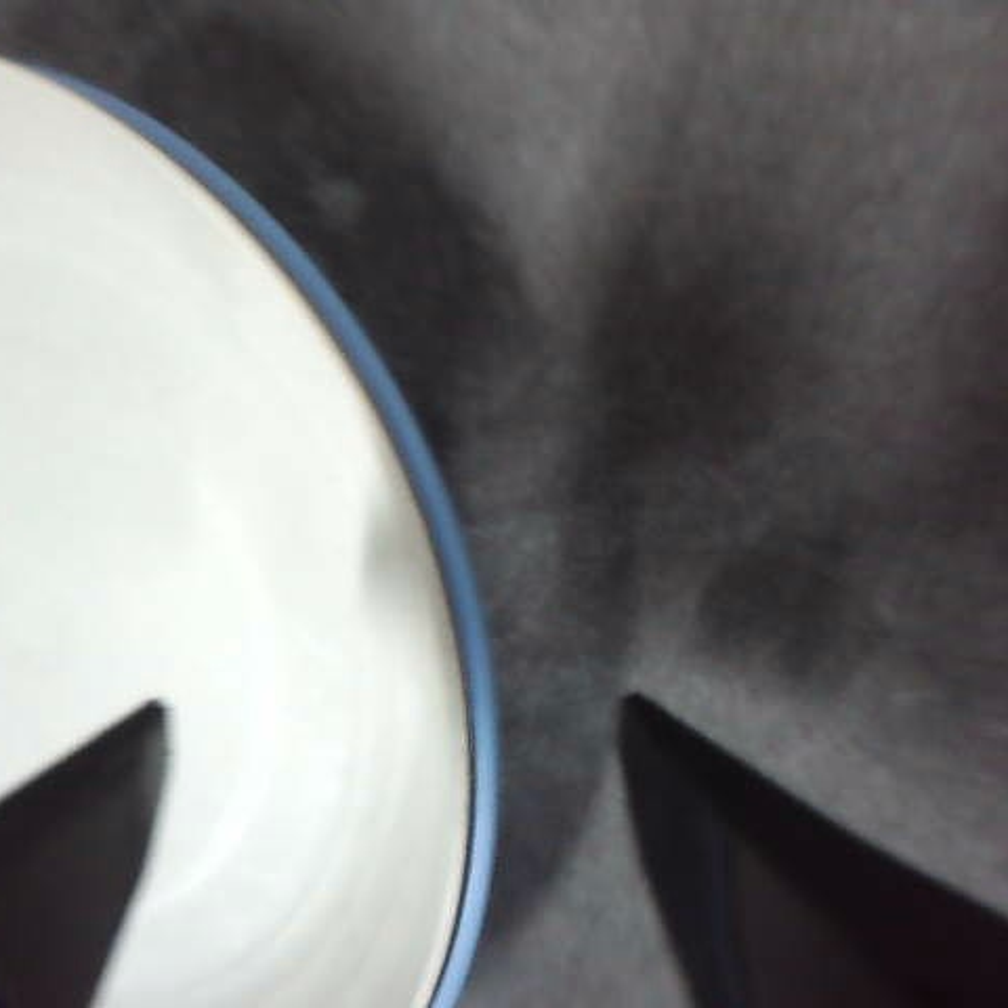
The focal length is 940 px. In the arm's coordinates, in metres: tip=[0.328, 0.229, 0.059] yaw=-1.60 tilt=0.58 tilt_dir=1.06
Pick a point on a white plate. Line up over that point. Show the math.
White plate: pixel (22, 481)
Spot straight below the gripper: (443, 701)
Gap right in the picture ≈ -0.085 m
Gap up in the picture ≈ 0.027 m
Picture right, in the arm's axes = (cos(yaw), sin(yaw)) = (cos(-1.60), sin(-1.60)) = (-0.029, -1.000)
Picture up, in the arm's axes = (-sin(yaw), cos(yaw)) = (1.000, -0.029)
Move = gap right × picture right + gap up × picture up = -0.085 × (-0.029, -1.000) + 0.027 × (1.000, -0.029) = (0.029, 0.084) m
Goal = tip + move = (0.328, 0.229) + (0.029, 0.084) = (0.357, 0.313) m
Length of the move = √(0.029² + 0.084²) = 0.089 m
Lined up already (within 0.02 m)? 0.089 ≥ 0.02, so no
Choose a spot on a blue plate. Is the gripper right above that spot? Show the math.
Blue plate: pixel (444, 551)
Spot straight below the gripper: (443, 701)
Gap right in the picture ≈ -0.001 m
Gap up in the picture ≈ 0.022 m
Picture right, in the arm's axes = (cos(yaw), sin(yaw)) = (cos(-1.60), sin(-1.60)) = (-0.029, -1.000)
Picture up, in the arm's axes = (-sin(yaw), cos(yaw)) = (1.000, -0.029)
Move = gap right × picture right + gap up × picture up = -0.001 × (-0.029, -1.000) + 0.022 × (1.000, -0.029) = (0.022, 0.000) m
Goal = tip + move = (0.328, 0.229) + (0.022, 0.000) = (0.350, 0.229) m
Length of the move = √(0.022² + 0.000²) = 0.022 m
Lined up (within 0.02 m)? 0.022 ≥ 0.02, so no
